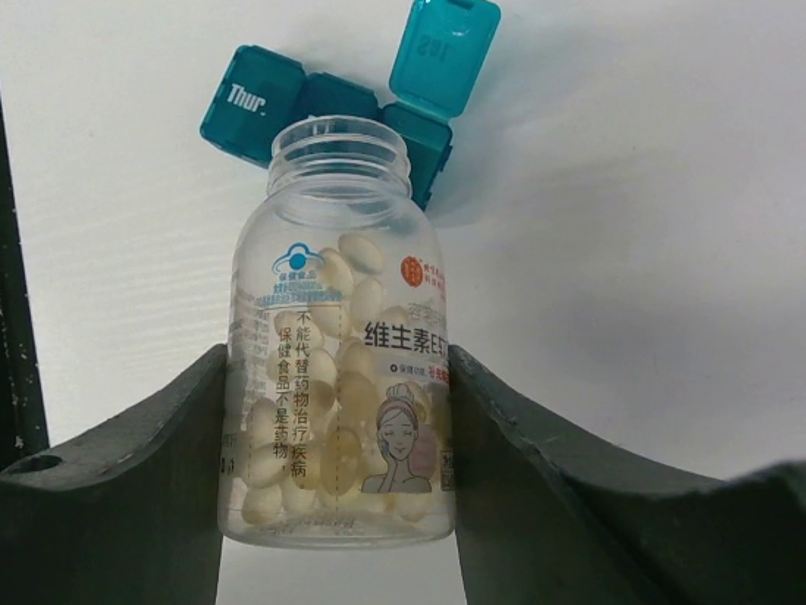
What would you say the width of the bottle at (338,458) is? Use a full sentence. Width-wise, the bottle at (338,458) comes in at 5 cm.
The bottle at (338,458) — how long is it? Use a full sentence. In the real world, the longest dimension of the bottle at (338,458) is about 9 cm.
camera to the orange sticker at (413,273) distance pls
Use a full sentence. The photo places the orange sticker at (413,273) at a depth of 12 cm.
